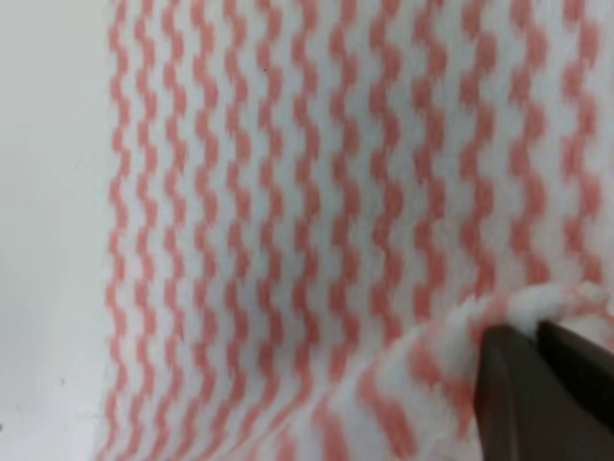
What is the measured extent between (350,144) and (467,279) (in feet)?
0.192

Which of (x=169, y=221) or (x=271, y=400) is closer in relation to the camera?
(x=271, y=400)

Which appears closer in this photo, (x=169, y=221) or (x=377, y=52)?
(x=377, y=52)

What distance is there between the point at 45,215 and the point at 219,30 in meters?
0.117

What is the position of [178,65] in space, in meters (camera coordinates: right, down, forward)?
(-0.046, -0.071, 0.228)

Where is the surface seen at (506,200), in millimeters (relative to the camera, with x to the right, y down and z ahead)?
(55, -13, 155)

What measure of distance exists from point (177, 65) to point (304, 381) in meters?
0.131

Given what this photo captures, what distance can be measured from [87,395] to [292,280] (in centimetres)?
11.1

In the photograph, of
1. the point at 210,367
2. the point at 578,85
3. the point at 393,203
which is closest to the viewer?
the point at 578,85

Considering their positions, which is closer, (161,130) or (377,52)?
(377,52)

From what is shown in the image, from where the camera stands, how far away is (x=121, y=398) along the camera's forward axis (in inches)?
9.38

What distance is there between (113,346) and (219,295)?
5.7 centimetres

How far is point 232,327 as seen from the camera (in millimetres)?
211

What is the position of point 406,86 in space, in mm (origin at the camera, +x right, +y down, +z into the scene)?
(33, -48, 177)

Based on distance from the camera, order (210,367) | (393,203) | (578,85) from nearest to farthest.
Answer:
(578,85) < (393,203) < (210,367)

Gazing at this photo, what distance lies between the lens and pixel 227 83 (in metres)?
0.217

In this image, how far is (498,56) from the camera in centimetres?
15.9

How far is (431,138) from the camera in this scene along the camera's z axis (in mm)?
166

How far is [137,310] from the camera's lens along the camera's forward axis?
0.768 ft

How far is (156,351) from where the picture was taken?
0.751 feet

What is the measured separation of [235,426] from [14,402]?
0.136 metres

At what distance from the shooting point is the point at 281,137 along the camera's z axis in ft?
0.675

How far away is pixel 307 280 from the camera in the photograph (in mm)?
198
